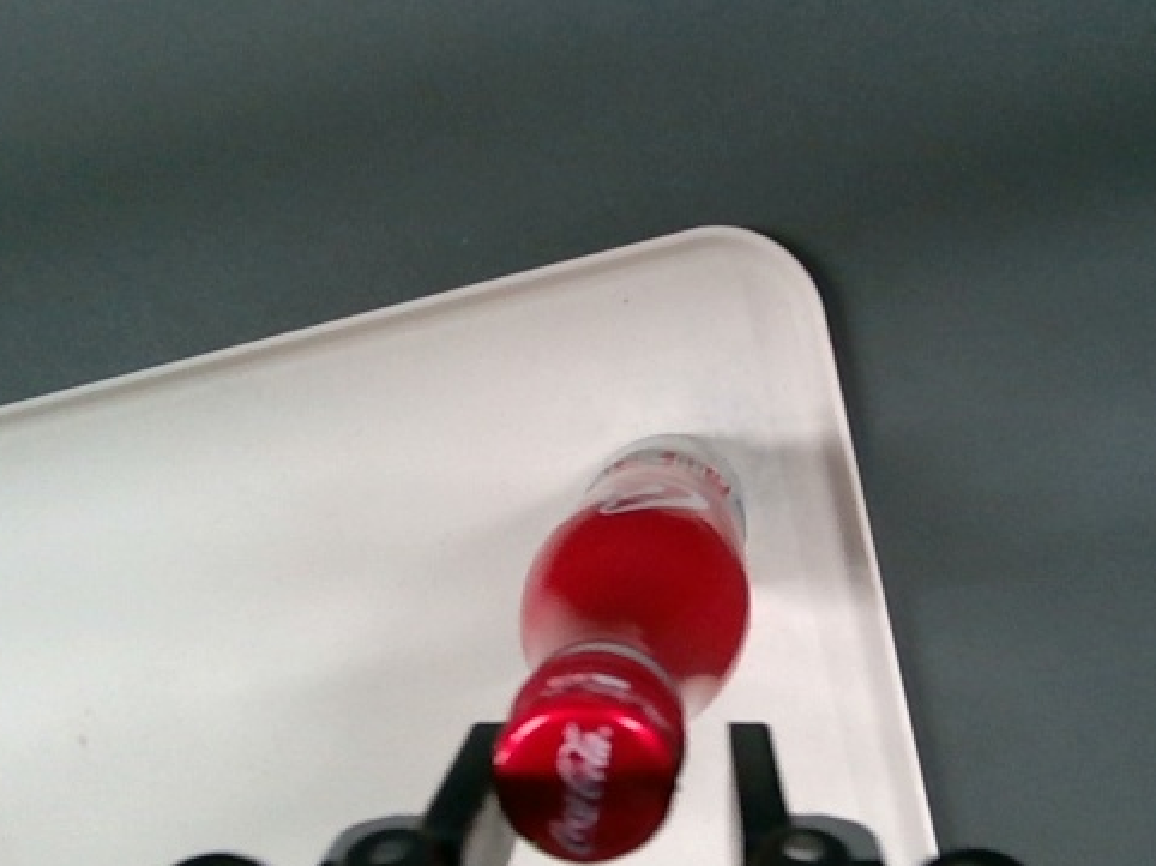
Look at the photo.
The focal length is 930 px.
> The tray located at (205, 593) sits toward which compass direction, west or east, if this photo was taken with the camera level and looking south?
east
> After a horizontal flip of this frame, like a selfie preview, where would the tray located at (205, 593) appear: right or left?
right
